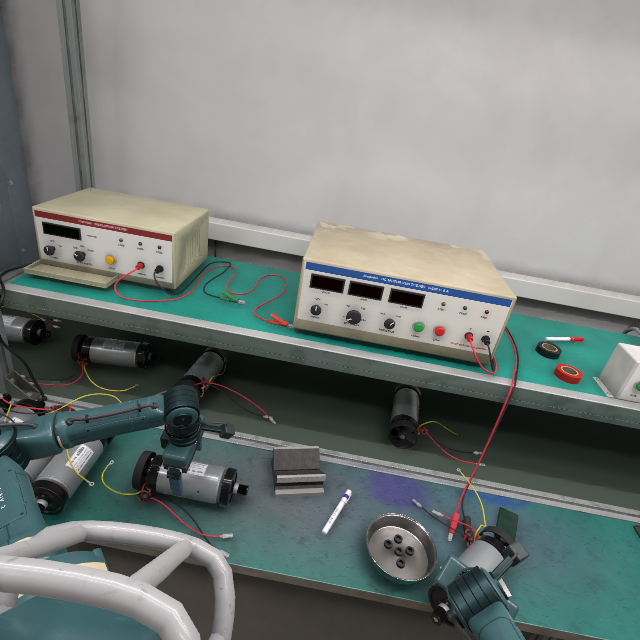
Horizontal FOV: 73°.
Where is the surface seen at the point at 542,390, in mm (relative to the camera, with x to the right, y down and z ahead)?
(522, 166, 1018)

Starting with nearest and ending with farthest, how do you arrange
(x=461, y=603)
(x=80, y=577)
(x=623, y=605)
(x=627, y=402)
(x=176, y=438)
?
(x=80, y=577)
(x=461, y=603)
(x=176, y=438)
(x=623, y=605)
(x=627, y=402)

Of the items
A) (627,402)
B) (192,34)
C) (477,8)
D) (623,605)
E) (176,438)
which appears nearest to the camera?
(176,438)

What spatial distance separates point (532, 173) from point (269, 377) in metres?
1.03

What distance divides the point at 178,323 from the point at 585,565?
1.08m

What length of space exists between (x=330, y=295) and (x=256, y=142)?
25.60 inches

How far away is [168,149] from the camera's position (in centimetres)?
140.1

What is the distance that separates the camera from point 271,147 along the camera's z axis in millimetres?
1365

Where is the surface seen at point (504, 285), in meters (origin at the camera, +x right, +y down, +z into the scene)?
(0.436, -0.081, 1.024)

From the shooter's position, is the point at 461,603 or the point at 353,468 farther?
the point at 353,468

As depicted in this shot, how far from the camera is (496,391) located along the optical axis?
3.370ft

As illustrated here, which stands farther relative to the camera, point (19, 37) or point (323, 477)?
point (19, 37)

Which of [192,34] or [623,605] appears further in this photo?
[192,34]

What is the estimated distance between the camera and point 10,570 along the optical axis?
228mm

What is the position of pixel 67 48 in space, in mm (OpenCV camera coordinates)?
(-674, -724, 1157)

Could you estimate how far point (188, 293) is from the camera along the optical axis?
1.16 meters

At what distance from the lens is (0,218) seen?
4.556 feet

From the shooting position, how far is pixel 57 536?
0.33 metres

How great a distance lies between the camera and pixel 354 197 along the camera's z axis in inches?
55.44

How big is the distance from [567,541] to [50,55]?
194.8 cm

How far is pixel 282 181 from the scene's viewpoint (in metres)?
1.41

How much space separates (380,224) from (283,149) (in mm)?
392

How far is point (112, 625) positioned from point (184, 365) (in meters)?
1.14
